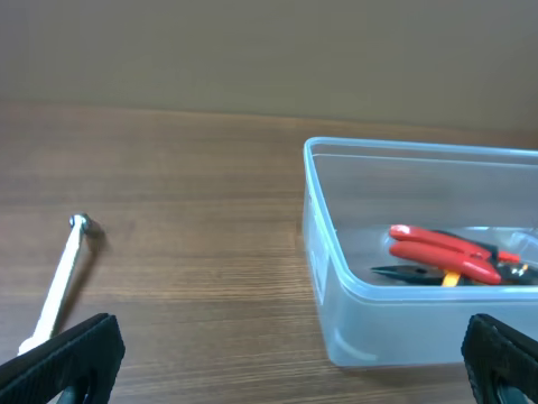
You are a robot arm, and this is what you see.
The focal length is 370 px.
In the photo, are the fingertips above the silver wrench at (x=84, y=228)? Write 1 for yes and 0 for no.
0
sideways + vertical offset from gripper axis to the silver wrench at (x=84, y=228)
left by 18.1 cm, down by 8.4 cm
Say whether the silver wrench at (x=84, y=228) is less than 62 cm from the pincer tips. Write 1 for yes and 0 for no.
1
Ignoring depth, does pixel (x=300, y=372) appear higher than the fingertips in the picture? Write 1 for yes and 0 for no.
0
